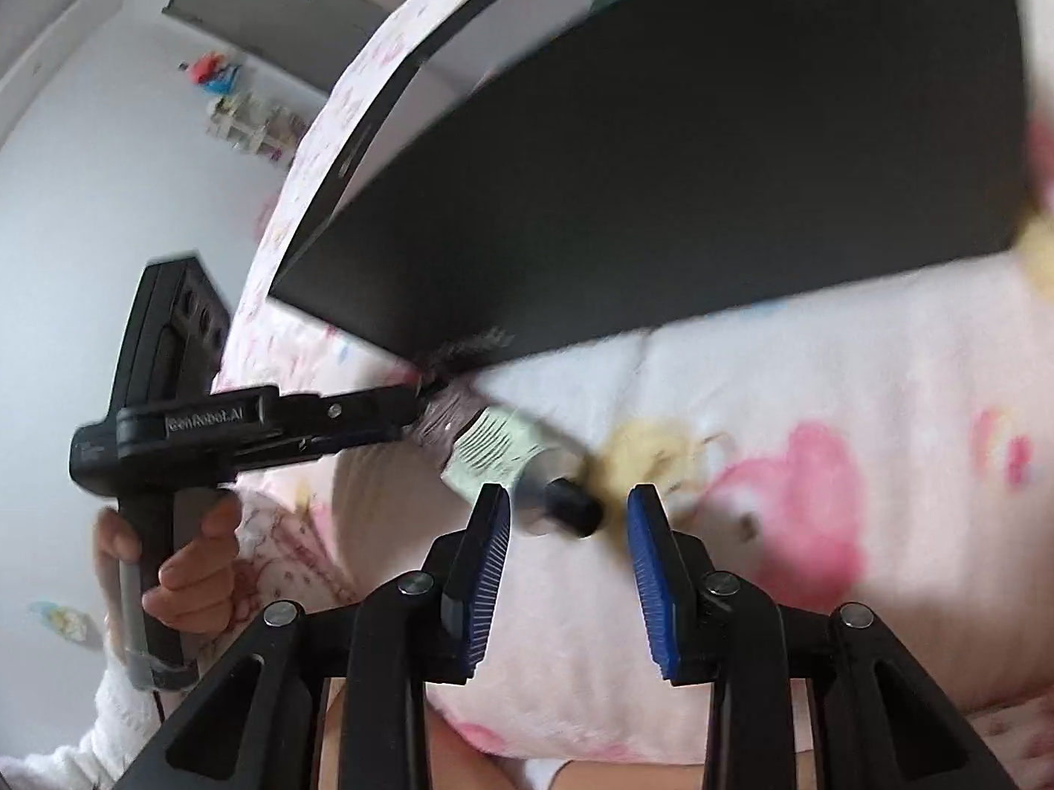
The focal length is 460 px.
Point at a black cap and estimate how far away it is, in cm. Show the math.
Position in the image: (574, 511)
Endpoints: (544, 486), (598, 527)
Size in pixels = √((598 - 544)² + (527 - 486)²) = 68 px
Actual size ≈ 2.3 cm
Depth = focal length · actual size / size in pixels = 460 · 2.3 / 68 = 15.6 cm
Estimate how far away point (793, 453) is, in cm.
12.0
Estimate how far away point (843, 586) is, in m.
0.098
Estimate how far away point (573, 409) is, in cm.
17.6
